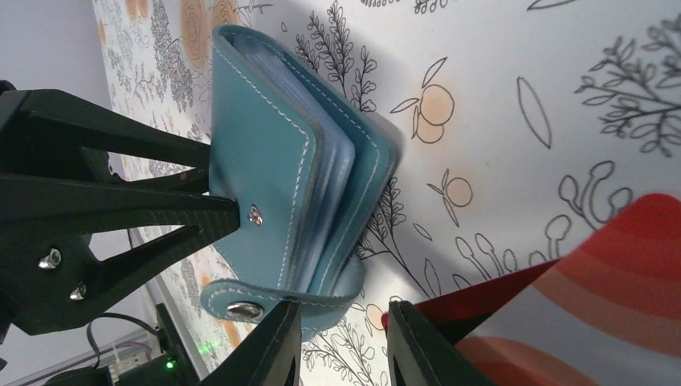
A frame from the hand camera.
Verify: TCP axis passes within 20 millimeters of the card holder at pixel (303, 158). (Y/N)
N.
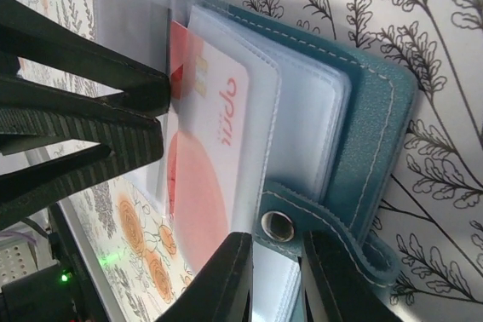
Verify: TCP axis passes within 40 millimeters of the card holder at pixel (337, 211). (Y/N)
Y.
